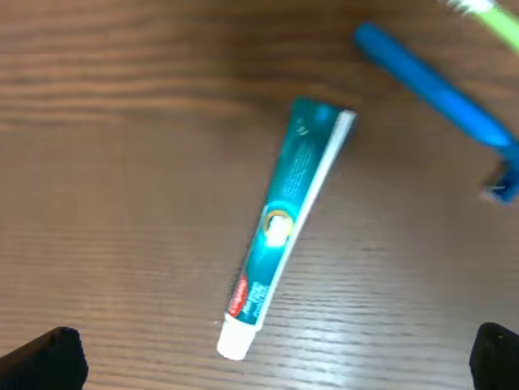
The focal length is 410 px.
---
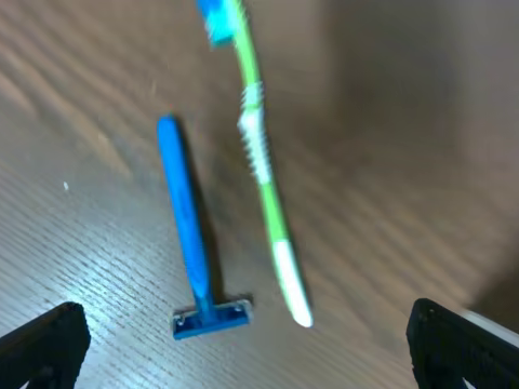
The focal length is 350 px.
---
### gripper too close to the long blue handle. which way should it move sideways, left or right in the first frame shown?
left

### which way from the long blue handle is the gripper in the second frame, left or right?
right

